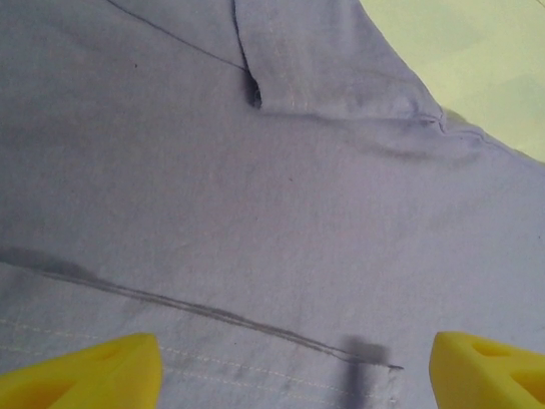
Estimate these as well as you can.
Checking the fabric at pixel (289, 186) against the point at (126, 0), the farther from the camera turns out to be the fabric at pixel (289, 186).
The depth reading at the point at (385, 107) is 21.4 cm.
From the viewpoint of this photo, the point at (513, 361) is 7.2 cm away.
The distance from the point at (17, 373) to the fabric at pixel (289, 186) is 12.4 cm.
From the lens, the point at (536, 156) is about 31.3 cm away.
